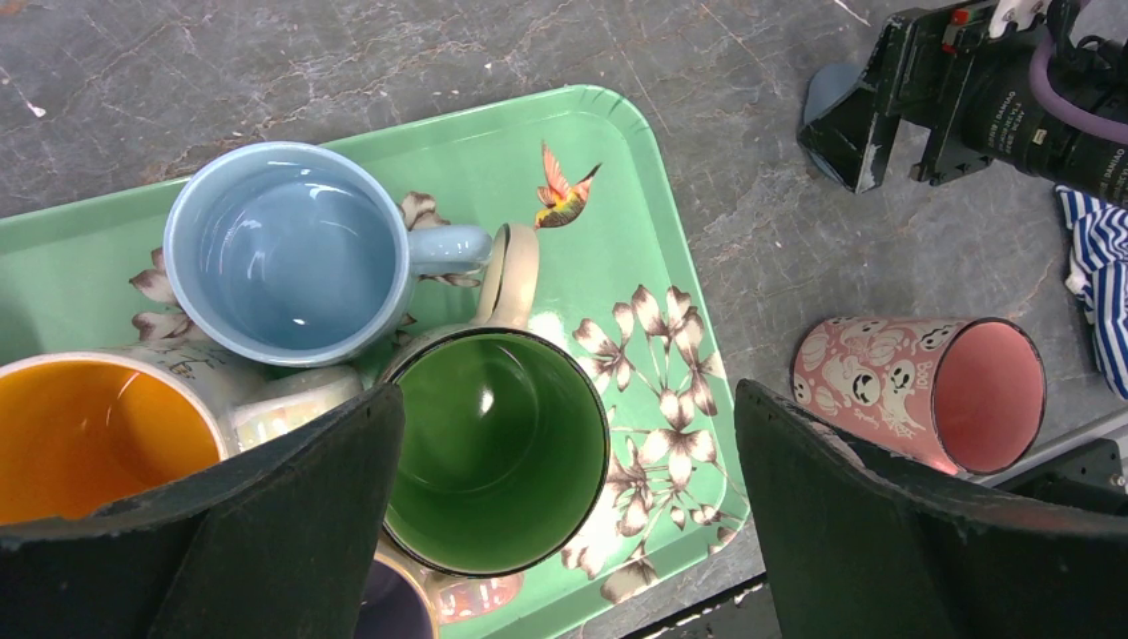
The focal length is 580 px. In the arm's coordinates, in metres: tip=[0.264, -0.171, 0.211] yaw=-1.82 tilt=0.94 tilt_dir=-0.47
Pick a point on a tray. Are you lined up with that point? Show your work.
Tray: at (459, 156)
Spot straight below the gripper: (473, 362)
Offset right in the picture ≈ -0.008 m
Offset up in the picture ≈ 0.119 m
Picture right, in the arm's axes = (cos(yaw), sin(yaw)) = (cos(-1.82), sin(-1.82)) = (-0.247, -0.969)
Picture up, in the arm's axes = (-sin(yaw), cos(yaw)) = (0.969, -0.247)
Move = offset right × picture right + offset up × picture up = -0.008 × (-0.247, -0.969) + 0.119 × (0.969, -0.247) = (0.117, -0.022) m
Target = tip + move = (0.264, -0.171) + (0.117, -0.022) = (0.381, -0.193) m
Length of the move = √(0.117² + (-0.022)²) = 0.119 m
Lined up (within 0.02 m)? 0.119 ≥ 0.02, so no
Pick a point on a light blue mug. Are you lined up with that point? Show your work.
Light blue mug: at (295, 258)
Spot straight below the gripper: (473, 362)
Offset right in the picture ≈ -0.094 m
Offset up in the picture ≈ 0.056 m
Picture right, in the arm's axes = (cos(yaw), sin(yaw)) = (cos(-1.82), sin(-1.82)) = (-0.247, -0.969)
Picture up, in the arm's axes = (-sin(yaw), cos(yaw)) = (0.969, -0.247)
Move = offset right × picture right + offset up × picture up = -0.094 × (-0.247, -0.969) + 0.056 × (0.969, -0.247) = (0.077, 0.077) m
Target = tip + move = (0.264, -0.171) + (0.077, 0.077) = (0.341, -0.094) m
Length of the move = √(0.077² + 0.077²) = 0.109 m
Lined up (within 0.02 m)? 0.109 ≥ 0.02, so no
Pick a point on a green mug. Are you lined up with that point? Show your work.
Green mug: at (507, 446)
Spot straight below the gripper: (473, 362)
Offset right in the picture ≈ 0.019 m
Offset up in the picture ≈ -0.049 m
Picture right, in the arm's axes = (cos(yaw), sin(yaw)) = (cos(-1.82), sin(-1.82)) = (-0.247, -0.969)
Picture up, in the arm's axes = (-sin(yaw), cos(yaw)) = (0.969, -0.247)
Move = offset right × picture right + offset up × picture up = 0.019 × (-0.247, -0.969) + (-0.049) × (0.969, -0.247) = (-0.052, -0.006) m
Target = tip + move = (0.264, -0.171) + (-0.052, -0.006) = (0.212, -0.177) m
Length of the move = √((-0.052)² + (-0.006)²) = 0.052 m
Lined up (within 0.02 m)? 0.052 ≥ 0.02, so no
